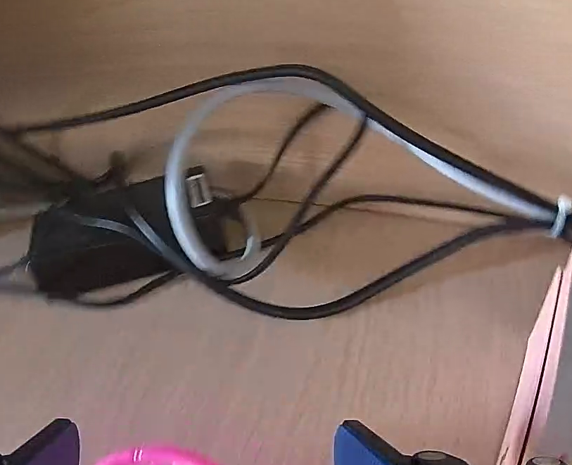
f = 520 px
Q1. How far is point (134, 444) from me, looking through this camera (mm)? A rough figure will do. Number only.
A1. 203

Q2. Give me the range from the camera to point (160, 389). In mm, please. A rough figure will do. Number only.
A2. 224

Q3. Now determine: point (518, 162) or point (17, 75), which is farther from the camera?
A3. point (17, 75)

Q4. Let me know the depth of point (162, 427). In mm, please. A rough figure will do. Number only.
A4. 209

Q5. Is the distance from the camera to point (383, 209) greater than the distance to point (331, 435)?
A5. Yes

